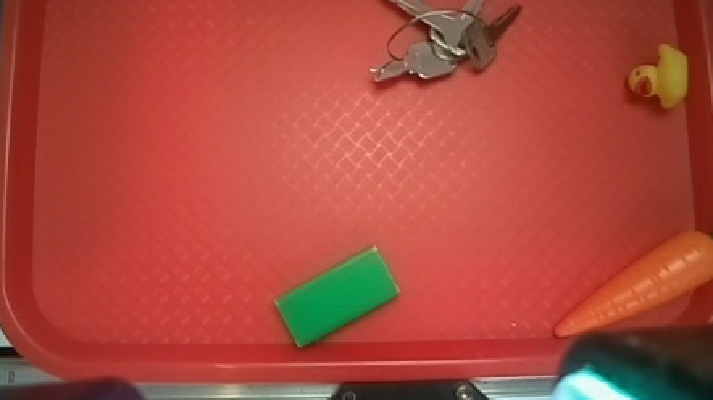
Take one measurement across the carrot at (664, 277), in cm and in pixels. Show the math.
Physical size ≈ 2.8 cm
Edges: (650, 252), (677, 298)
Size in pixels = √((677 - 650)² + (298 - 252)²) = 53 px
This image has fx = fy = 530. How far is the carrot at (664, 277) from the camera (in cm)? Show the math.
Depth = focal length × physical size / size in pixels = 530 × 2.8 / 53 = 28.0 cm
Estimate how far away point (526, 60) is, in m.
0.31
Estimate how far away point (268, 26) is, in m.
0.31
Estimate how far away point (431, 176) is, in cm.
30.2
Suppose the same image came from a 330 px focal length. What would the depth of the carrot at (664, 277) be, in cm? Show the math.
Depth = focal length × physical size / size in pixels = 330 × 2.8 / 53 = 17.4 cm
